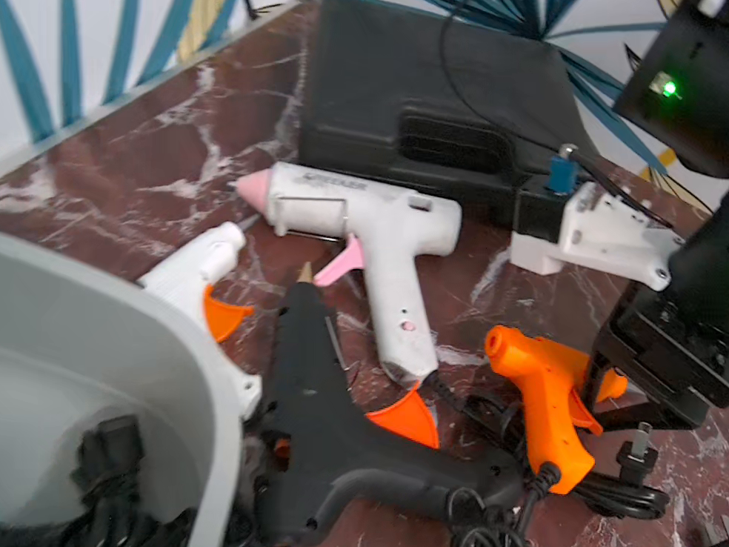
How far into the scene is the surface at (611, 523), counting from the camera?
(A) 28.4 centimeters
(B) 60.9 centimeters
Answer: A
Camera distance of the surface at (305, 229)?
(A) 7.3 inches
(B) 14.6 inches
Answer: B
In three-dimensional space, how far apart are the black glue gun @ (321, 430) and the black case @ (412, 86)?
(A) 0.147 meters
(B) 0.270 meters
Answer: B
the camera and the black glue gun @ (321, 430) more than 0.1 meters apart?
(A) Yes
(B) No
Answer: A
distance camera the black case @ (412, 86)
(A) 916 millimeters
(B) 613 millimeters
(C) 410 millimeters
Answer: C
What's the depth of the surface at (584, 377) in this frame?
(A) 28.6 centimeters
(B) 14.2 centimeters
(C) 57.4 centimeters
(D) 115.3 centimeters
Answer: A
